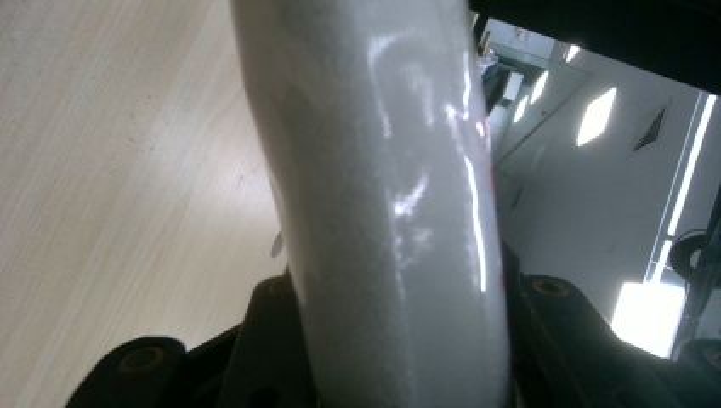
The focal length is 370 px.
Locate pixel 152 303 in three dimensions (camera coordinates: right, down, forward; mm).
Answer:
(-158, 76, 280)

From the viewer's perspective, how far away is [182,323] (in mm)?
341

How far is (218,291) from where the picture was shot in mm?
394

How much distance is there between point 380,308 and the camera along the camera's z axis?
5.7 cm

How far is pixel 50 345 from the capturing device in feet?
0.654

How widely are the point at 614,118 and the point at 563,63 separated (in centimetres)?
76.6

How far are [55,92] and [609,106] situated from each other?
3891mm

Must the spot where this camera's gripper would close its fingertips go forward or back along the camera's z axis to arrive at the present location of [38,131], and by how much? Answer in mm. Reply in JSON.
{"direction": "forward", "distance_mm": 41}

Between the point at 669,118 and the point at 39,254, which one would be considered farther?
the point at 669,118

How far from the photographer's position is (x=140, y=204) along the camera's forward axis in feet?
0.755

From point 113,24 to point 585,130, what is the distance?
3.874 m

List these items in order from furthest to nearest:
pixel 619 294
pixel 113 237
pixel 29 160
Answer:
1. pixel 619 294
2. pixel 113 237
3. pixel 29 160

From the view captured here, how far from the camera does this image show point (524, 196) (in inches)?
147.61

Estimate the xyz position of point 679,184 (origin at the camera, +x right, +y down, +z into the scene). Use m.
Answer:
(2.267, -0.138, 2.603)

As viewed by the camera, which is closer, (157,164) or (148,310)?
(157,164)

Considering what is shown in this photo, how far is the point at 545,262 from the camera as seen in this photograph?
10.963ft

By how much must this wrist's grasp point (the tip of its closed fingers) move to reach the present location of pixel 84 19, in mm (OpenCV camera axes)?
(-126, -85, 44)

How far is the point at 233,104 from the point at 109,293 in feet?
0.527

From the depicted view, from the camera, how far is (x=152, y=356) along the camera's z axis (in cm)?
6.3

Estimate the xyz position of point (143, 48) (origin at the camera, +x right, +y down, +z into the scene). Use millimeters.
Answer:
(-112, -81, 191)

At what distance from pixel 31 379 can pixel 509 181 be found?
4025 mm

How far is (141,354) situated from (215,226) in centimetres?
29.0

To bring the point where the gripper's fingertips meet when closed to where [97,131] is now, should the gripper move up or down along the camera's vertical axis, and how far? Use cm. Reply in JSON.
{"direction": "up", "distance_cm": 4.2}

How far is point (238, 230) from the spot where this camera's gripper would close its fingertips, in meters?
0.310

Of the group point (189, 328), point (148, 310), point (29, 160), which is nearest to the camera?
point (29, 160)

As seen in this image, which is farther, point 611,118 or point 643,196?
point 611,118

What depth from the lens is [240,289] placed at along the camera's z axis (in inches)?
17.97
